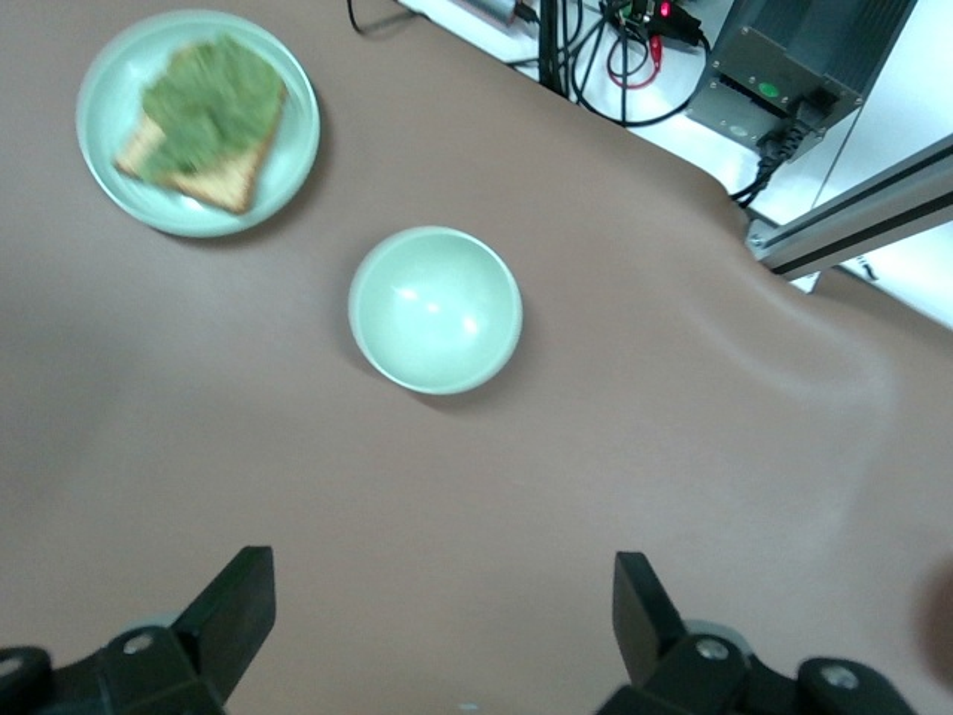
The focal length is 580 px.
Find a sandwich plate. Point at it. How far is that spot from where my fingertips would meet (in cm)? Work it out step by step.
Where the fingertips would meet: pixel (445, 582), depth ~ 16.4 cm
Sandwich plate: pixel (130, 63), depth ~ 50.5 cm
Forward = object depth - fingertip depth = 50.5 - 16.4 = 34.1 cm
Right of the fingertips ~ -29.9 cm
Down from the fingertips ~ -32.8 cm
Straight-line distance = sqrt(forward**2 + right**2 + down**2) = sqrt(34.1**2 + (-29.9)**2 + (-32.8)**2) = 56.0 cm
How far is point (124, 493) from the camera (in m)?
0.482
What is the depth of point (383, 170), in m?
0.531
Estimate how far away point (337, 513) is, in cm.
49.6
